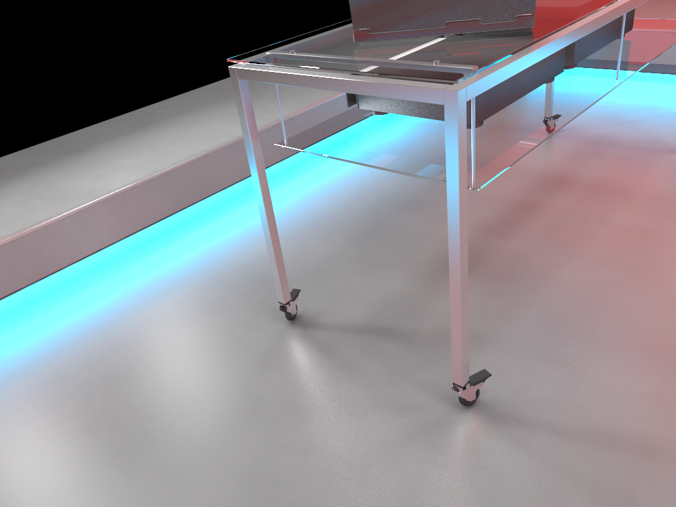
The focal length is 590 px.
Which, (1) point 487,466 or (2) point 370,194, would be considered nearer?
(1) point 487,466

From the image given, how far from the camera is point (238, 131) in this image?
2205 mm

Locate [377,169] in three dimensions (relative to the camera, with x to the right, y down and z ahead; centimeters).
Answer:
(16, -34, 237)

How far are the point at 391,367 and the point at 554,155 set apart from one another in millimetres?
1329

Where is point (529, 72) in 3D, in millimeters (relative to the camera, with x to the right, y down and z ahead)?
(445, -422, 1363)

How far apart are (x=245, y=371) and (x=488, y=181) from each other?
29.2 inches

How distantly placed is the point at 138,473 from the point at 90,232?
876mm

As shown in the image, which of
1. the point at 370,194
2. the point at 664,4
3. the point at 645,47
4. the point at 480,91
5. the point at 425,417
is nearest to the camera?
the point at 480,91

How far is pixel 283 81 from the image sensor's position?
1120 millimetres

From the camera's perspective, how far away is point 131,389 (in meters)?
1.41

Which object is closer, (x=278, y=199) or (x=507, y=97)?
(x=507, y=97)

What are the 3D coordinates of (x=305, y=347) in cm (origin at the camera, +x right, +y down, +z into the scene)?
(-8, 23, 146)

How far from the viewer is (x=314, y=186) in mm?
2301

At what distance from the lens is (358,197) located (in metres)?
2.17

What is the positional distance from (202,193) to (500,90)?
1.16 m

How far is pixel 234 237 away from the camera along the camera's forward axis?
2.02 meters

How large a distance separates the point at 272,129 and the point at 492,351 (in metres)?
1.28

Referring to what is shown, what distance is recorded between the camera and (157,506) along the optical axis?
1.11 meters

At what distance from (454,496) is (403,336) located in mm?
465

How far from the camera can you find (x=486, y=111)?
1266mm

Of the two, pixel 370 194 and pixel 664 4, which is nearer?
pixel 370 194

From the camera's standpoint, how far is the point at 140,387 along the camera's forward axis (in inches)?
55.4

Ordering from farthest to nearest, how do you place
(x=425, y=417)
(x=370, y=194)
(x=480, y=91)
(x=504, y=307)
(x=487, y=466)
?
(x=370, y=194) → (x=504, y=307) → (x=425, y=417) → (x=487, y=466) → (x=480, y=91)
